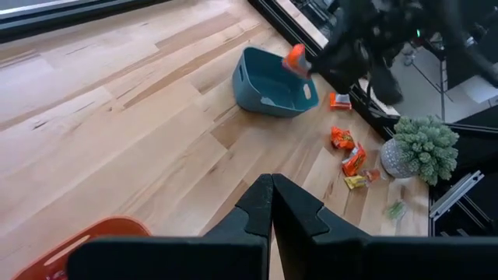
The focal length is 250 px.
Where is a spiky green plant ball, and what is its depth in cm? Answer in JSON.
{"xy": [426, 138], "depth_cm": 49.9}
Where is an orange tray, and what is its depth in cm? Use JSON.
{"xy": [45, 264], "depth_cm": 19.4}
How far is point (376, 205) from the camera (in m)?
0.505
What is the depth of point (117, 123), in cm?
31.6
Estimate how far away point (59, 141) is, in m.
0.274
